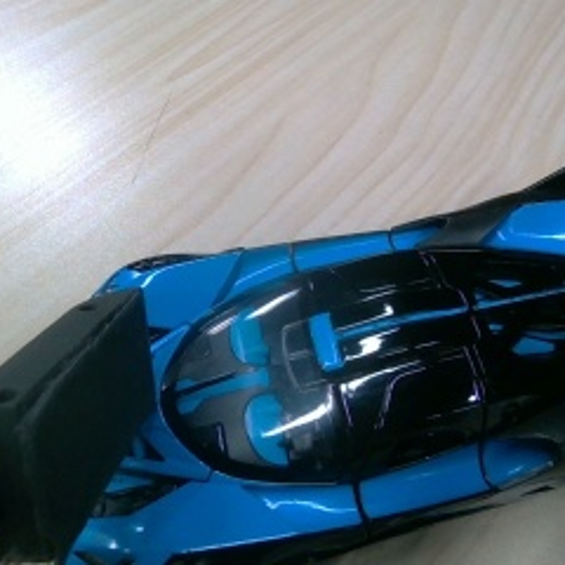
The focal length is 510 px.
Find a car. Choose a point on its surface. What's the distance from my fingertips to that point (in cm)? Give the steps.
Where the fingertips would meet: at (359, 316), depth ≈ 11.4 cm
Car: at (368, 413), depth ≈ 9.0 cm
Ahead = object depth - fingertip depth = 9.0 - 11.4 = -2.4 cm
Right of the fingertips ≈ 0.0 cm
Down from the fingertips ≈ 1.5 cm
Total distance = √(ahead² + right² + down²) = √((-2.4)² + 0.0² + 1.5²) = 2.8 cm
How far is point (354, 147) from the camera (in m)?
0.172
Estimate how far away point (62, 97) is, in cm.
18.1
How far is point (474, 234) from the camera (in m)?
0.119
